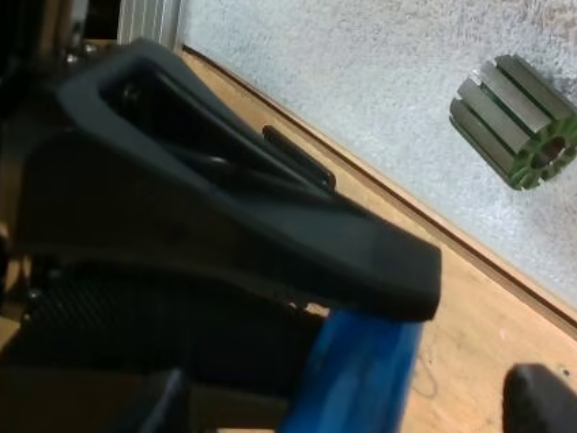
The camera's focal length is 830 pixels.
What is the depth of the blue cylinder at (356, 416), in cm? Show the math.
Actual size: about 1.5 cm
Edge pixels: (291, 403), (399, 426)
Size in pixels = sqrt((399 - 291)^2 + (426 - 403)^2) = 110 px
Depth = focal length * actual size / size in pixels = 830 * 1.5 / 110 = 11.3 cm
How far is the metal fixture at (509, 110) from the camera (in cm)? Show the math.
Actual size: about 5.3 cm
Edge pixels: (475, 73), (562, 167)
Size in pixels = sqrt((562 - 475)^2 + (167 - 73)^2) = 128 px
Depth = focal length * actual size / size in pixels = 830 * 5.3 / 128 = 34.4 cm
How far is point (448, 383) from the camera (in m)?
0.42
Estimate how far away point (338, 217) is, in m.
0.16
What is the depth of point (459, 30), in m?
0.39
